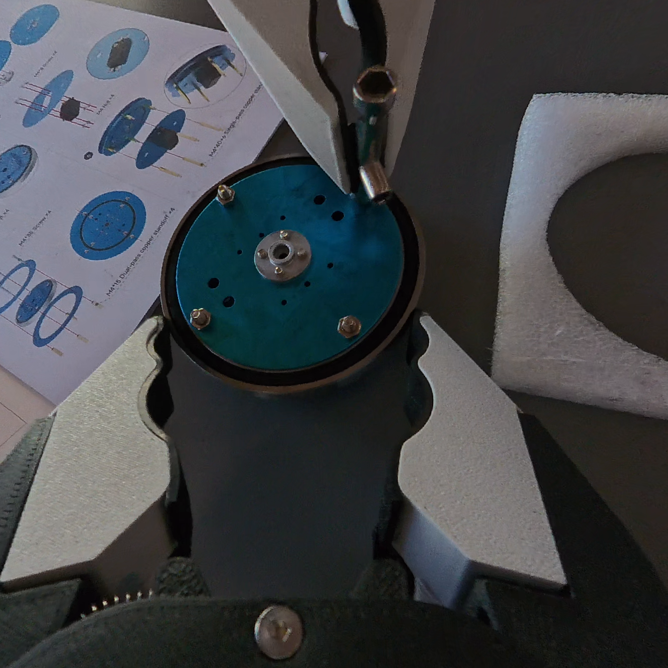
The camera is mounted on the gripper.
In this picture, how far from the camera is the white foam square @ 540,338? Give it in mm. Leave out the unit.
137
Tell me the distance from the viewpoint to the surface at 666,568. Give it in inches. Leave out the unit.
4.8
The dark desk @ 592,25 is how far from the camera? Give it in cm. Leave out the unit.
19.5
